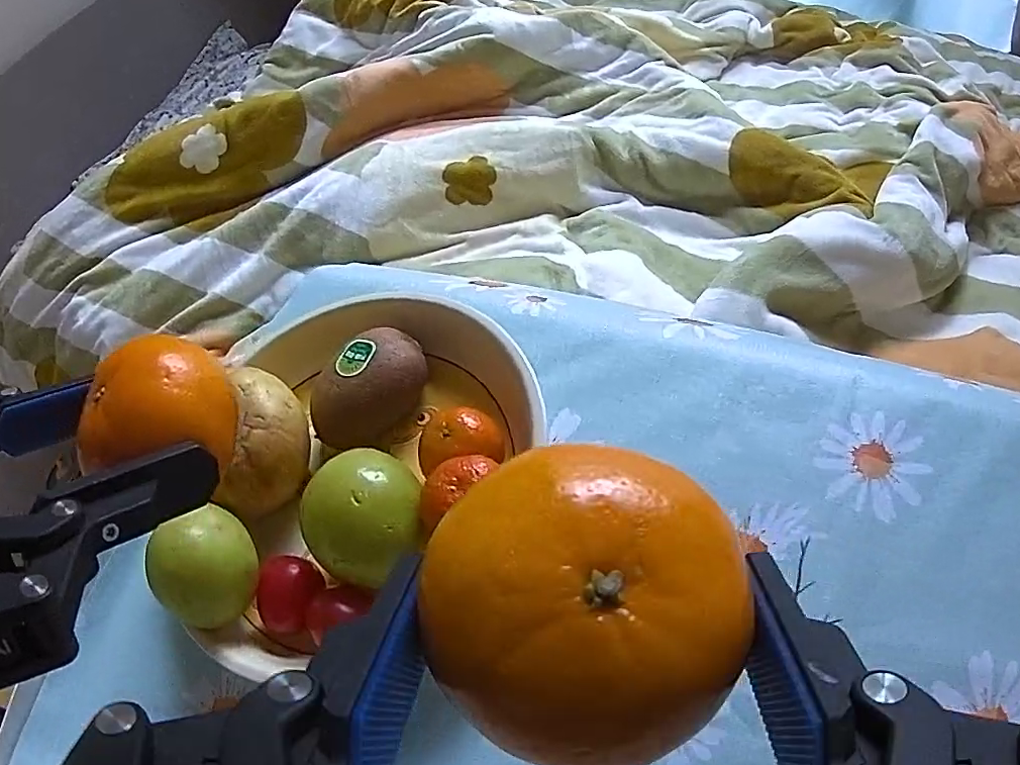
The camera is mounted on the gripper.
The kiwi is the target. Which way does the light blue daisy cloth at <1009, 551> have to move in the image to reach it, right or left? Left.
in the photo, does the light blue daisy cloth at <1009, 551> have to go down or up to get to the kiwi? Up.
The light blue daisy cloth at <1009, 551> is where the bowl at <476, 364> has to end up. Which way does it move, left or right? Right.
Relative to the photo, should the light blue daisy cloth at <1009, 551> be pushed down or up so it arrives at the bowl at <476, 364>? Up.
